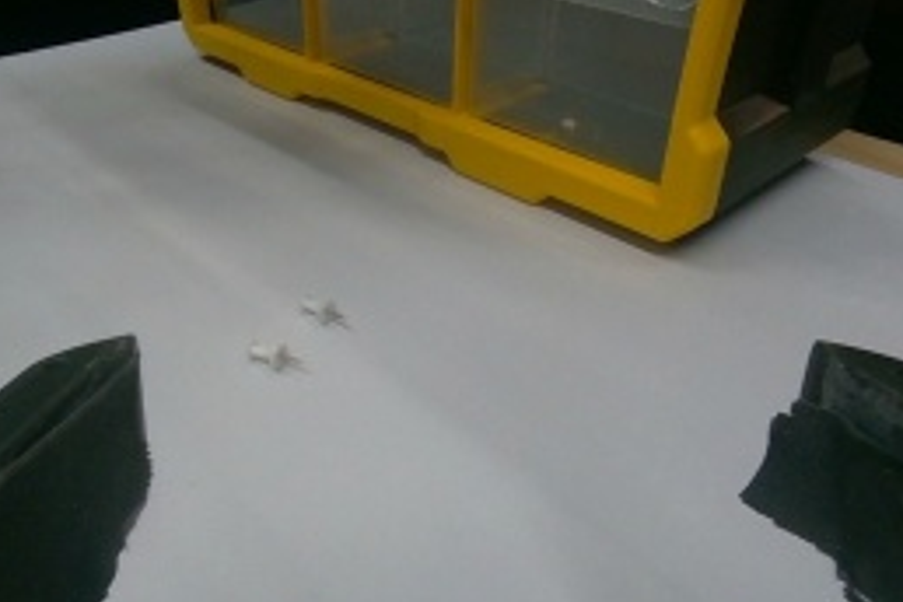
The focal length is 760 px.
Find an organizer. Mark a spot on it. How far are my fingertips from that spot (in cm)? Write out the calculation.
Where the fingertips would meet: pixel (447, 379), depth ≈ 11.2 cm
Organizer: pixel (614, 57), depth ≈ 30.2 cm
Forward = object depth − fingertip depth = 30.2 − 11.2 = 19.0 cm
Right of the fingertips ≈ 8.2 cm
Down from the fingertips ≈ -11.7 cm
Distance = √(forward² + right² + down²) = √(19.0² + 8.2² + (-11.7)²) = 23.8 cm
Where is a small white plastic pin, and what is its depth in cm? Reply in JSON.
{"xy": [320, 309], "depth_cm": 29.0}
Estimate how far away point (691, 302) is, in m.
0.29
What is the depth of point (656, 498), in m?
0.21
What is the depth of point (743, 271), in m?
0.30
